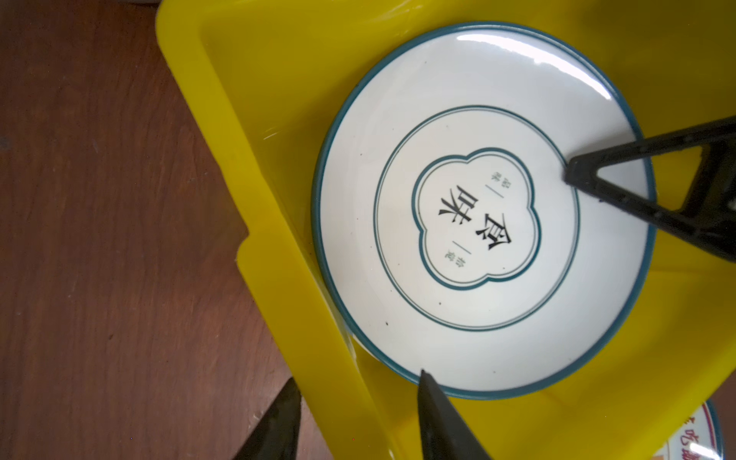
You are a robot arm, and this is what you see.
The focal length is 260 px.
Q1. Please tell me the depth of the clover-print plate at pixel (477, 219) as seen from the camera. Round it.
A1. 16 cm.

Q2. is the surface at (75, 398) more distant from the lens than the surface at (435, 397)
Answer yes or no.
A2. Yes.

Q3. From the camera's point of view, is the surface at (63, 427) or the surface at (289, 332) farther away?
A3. The surface at (63, 427).

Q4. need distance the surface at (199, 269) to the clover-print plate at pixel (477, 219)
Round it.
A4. 18 cm.

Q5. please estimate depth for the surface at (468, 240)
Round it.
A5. 16 cm.

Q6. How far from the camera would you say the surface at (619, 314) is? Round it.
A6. 15 cm.

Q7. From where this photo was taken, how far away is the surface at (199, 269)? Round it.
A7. 17 cm.

